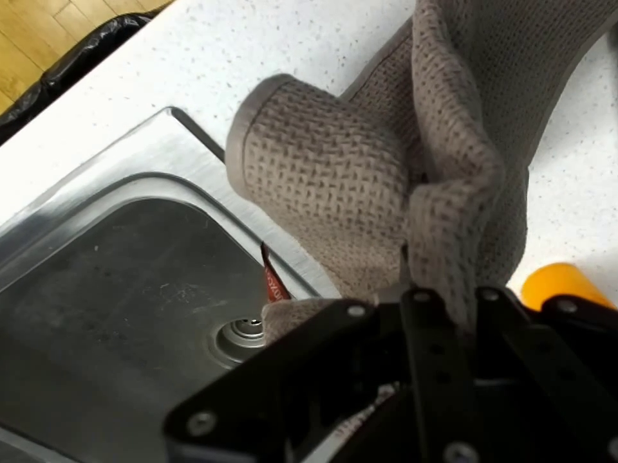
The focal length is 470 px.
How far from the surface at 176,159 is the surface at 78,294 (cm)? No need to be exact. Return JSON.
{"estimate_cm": 33}
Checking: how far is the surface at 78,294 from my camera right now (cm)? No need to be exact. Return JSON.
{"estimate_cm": 59}
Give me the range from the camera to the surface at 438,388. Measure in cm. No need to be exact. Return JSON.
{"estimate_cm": 8}
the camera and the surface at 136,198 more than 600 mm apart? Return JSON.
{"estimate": false}
